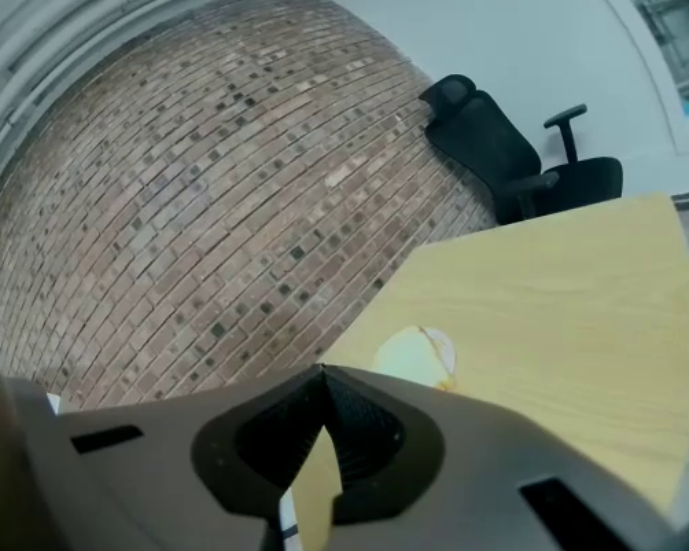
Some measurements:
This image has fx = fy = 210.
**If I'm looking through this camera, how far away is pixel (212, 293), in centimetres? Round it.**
62 cm.

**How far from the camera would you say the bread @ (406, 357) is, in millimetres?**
319 mm.

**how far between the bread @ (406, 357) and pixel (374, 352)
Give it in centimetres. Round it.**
10 cm.

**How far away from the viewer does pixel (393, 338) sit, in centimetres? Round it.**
39 cm.

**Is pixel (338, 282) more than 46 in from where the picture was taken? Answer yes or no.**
No.

